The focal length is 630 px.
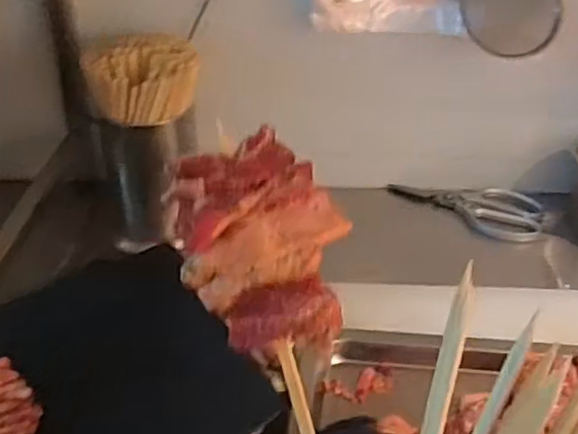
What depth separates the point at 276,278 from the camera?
0.793 ft

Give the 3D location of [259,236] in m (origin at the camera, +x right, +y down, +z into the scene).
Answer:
(-0.010, 0.006, 0.239)

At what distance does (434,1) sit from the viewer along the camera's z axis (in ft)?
2.178

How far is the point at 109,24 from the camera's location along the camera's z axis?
0.729 m

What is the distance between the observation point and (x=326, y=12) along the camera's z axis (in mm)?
661

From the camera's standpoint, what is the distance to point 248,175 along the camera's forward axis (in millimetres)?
237

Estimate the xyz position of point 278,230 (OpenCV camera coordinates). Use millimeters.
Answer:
(-3, 4, 241)

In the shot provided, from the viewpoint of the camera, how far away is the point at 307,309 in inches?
9.71

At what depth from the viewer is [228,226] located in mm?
236

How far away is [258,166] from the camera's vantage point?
238 mm

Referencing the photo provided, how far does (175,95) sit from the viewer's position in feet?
2.124

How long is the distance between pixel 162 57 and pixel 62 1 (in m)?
0.158

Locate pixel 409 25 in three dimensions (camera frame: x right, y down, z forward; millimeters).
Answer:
(134, -214, 677)
